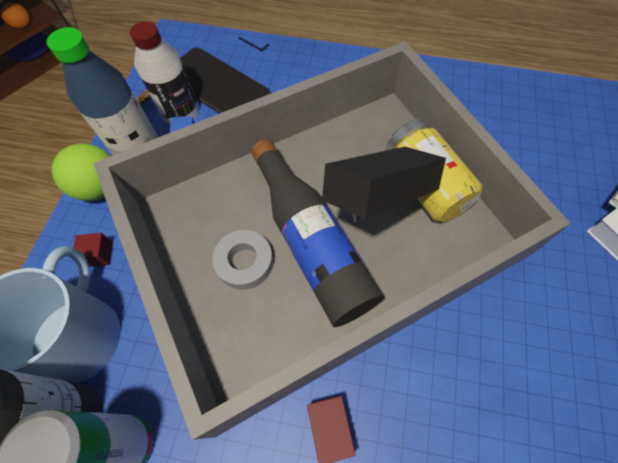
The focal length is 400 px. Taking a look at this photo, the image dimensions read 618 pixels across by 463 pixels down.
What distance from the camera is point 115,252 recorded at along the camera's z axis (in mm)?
478

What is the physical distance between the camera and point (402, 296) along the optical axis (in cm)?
43.8

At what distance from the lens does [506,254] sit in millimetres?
378

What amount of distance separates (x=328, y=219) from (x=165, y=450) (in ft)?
0.891

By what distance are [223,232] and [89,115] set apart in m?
0.182

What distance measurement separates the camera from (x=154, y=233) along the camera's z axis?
48.3 centimetres

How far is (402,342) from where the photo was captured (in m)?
0.419

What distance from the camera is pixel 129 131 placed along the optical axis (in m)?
0.455

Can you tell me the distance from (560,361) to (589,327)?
2.13 inches

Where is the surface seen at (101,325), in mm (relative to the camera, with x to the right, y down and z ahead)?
(-200, 91, 400)

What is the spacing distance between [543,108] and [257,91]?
1.329 feet

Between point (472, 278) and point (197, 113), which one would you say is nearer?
point (472, 278)

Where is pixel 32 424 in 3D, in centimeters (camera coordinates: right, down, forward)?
(-18.2, 12.8, 27.6)

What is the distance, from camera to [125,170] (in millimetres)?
454

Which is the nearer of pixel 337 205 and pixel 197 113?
pixel 337 205

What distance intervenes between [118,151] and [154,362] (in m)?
0.242

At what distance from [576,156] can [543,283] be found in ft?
0.643

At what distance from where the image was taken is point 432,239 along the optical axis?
18.36 inches

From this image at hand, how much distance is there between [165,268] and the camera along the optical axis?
0.463 m

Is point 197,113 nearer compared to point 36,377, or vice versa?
point 36,377

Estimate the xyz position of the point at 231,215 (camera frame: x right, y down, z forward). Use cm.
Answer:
(-9.3, -1.9, 49.0)
